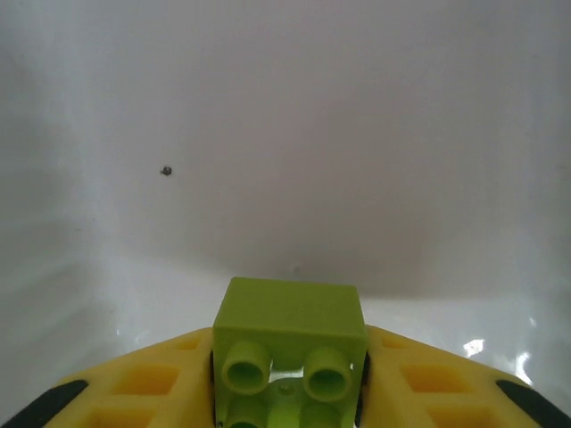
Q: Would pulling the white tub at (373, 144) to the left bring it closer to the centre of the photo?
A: Yes.
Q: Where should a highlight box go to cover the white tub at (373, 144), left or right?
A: Right.
